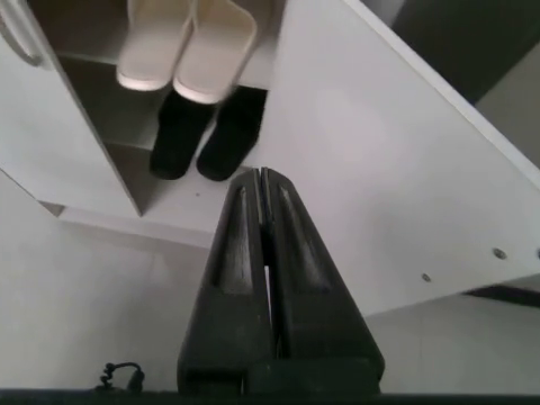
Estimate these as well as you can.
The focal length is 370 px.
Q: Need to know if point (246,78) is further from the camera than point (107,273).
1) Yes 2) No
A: 2)
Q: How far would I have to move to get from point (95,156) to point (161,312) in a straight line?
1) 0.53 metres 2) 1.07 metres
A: 1)
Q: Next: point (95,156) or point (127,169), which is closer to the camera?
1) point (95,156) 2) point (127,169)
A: 1)
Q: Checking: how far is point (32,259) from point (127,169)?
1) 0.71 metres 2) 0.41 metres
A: 2)
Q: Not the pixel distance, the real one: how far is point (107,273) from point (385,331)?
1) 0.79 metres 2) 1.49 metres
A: 1)
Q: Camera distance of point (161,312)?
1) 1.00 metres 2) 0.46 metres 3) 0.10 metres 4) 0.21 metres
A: 1)
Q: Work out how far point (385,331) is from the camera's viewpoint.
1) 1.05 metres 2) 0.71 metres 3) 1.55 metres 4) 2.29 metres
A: 1)
